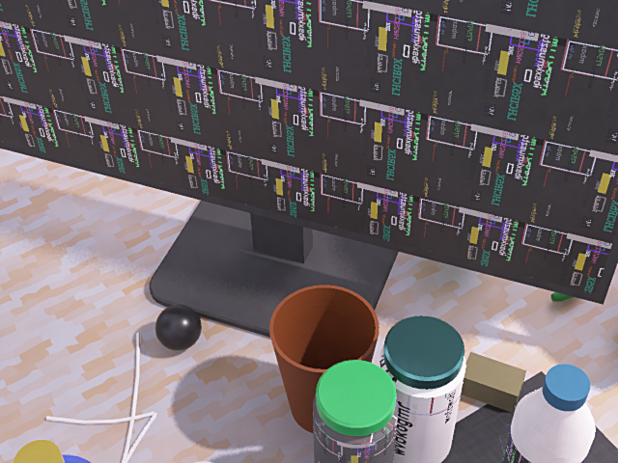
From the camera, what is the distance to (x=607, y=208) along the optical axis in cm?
70.9

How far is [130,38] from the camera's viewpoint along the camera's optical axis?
76.3 centimetres

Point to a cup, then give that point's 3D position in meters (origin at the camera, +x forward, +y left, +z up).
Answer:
(319, 340), at (0.792, -0.009, -0.095)

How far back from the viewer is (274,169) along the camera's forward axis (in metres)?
0.812

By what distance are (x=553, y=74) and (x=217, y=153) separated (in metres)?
0.318

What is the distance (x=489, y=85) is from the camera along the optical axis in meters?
0.668

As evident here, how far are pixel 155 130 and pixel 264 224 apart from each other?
140 mm

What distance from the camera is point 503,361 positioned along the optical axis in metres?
0.836

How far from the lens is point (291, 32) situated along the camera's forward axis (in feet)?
2.292

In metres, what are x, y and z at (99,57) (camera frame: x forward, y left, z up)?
(0.792, 0.183, 0.152)

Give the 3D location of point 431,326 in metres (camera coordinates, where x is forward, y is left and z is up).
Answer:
(0.691, -0.093, -0.072)

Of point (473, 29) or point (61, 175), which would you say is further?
point (61, 175)

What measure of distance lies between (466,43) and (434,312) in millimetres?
311

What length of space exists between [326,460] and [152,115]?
34.7cm

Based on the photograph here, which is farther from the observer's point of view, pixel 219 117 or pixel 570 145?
pixel 219 117

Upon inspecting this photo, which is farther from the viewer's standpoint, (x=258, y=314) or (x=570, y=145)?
(x=258, y=314)

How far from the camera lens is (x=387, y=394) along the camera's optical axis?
0.654 m

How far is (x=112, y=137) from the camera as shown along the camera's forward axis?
862 mm
